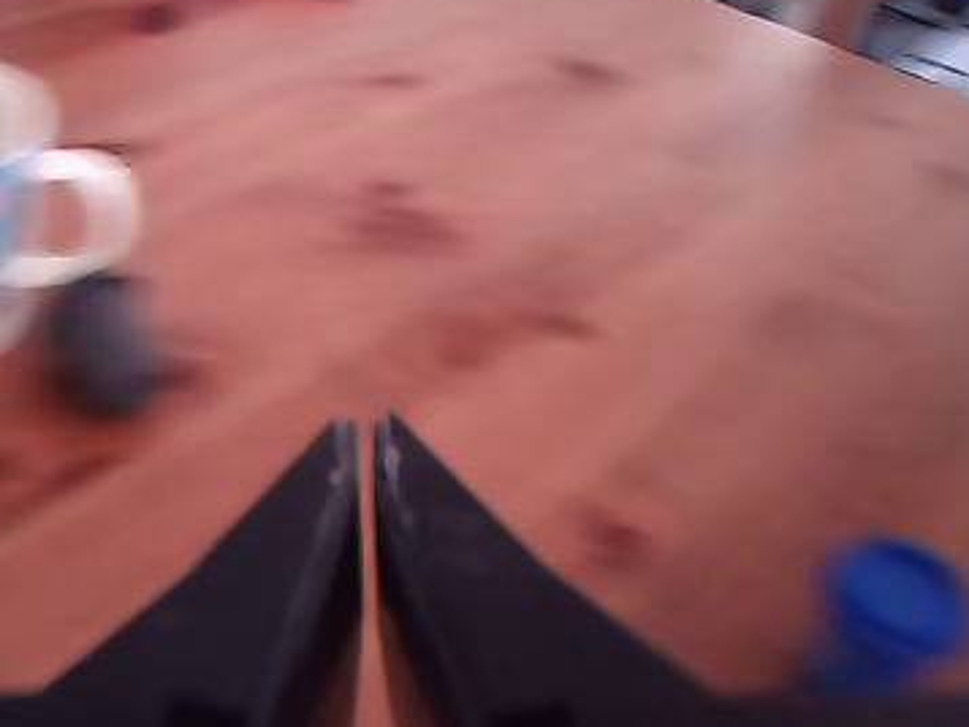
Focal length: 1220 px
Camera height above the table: 27.3 centimeters
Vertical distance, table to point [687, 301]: 0.0 centimeters
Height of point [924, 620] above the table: 3.9 centimeters
